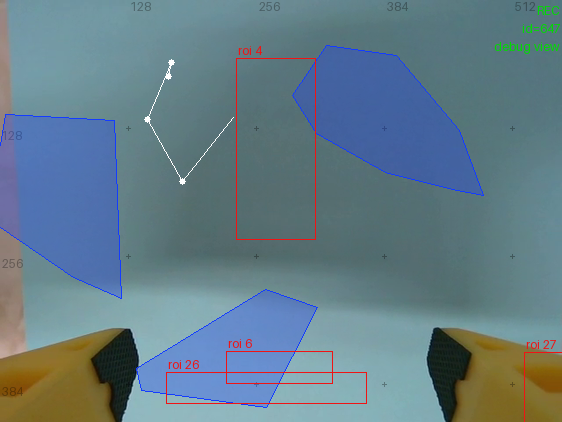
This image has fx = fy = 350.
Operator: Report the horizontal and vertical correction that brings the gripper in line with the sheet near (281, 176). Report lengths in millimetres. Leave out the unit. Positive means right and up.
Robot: [0, 32]
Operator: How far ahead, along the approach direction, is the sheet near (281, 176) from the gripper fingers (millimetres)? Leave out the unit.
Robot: 45
